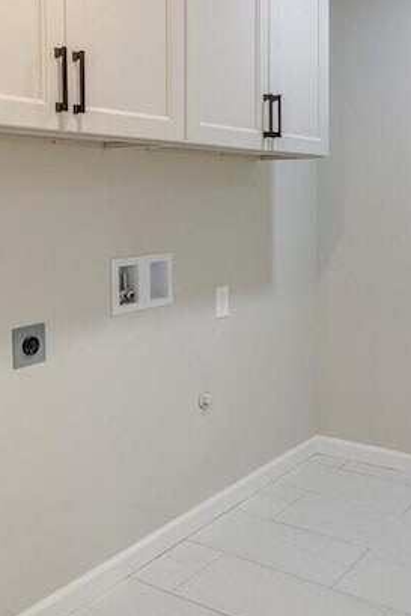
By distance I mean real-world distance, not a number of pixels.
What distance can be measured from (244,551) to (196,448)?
1.37ft

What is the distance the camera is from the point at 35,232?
212 cm

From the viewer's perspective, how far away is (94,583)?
244cm

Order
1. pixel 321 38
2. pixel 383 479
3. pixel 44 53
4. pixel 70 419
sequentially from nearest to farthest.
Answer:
1. pixel 44 53
2. pixel 70 419
3. pixel 321 38
4. pixel 383 479

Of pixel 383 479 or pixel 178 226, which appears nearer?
pixel 178 226

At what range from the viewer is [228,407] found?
10.0 feet

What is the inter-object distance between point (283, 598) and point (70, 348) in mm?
1051

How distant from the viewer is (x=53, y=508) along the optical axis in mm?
2296

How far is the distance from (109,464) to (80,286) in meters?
0.62

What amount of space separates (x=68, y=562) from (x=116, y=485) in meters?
0.28

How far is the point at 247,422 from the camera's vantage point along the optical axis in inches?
126

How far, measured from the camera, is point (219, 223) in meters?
2.91

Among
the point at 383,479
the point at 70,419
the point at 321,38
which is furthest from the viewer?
the point at 383,479

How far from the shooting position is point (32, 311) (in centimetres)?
214

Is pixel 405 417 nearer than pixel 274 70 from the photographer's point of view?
No

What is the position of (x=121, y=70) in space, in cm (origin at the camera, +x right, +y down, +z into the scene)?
(-22, -63, 188)

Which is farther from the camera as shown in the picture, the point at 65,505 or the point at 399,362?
the point at 399,362

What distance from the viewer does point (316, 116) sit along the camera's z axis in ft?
9.11

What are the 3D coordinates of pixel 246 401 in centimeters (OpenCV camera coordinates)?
(18, 39, 317)

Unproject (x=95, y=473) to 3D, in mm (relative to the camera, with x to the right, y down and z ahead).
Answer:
(-352, 524, 2436)

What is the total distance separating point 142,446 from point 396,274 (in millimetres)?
1475

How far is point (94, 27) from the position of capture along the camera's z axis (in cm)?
180

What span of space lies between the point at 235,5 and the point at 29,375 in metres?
1.33
